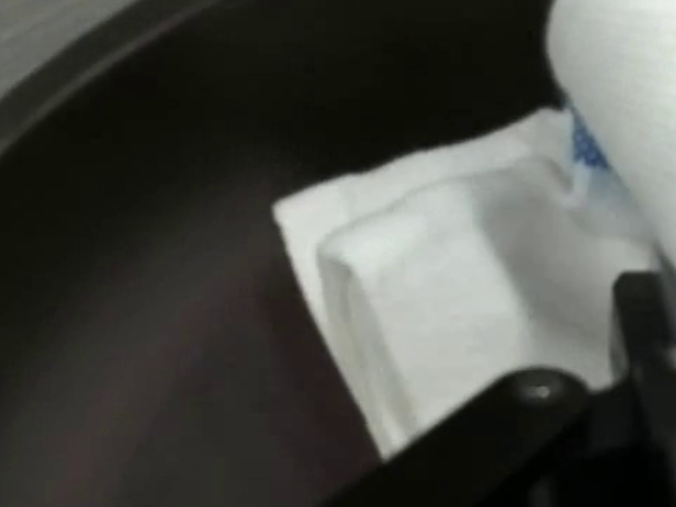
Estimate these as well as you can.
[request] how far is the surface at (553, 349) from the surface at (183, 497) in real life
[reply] 8.3 centimetres
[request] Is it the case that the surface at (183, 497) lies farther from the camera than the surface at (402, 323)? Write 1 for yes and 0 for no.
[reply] 1
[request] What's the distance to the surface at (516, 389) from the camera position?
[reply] 12.1 centimetres
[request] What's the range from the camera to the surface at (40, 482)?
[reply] 21.1 centimetres
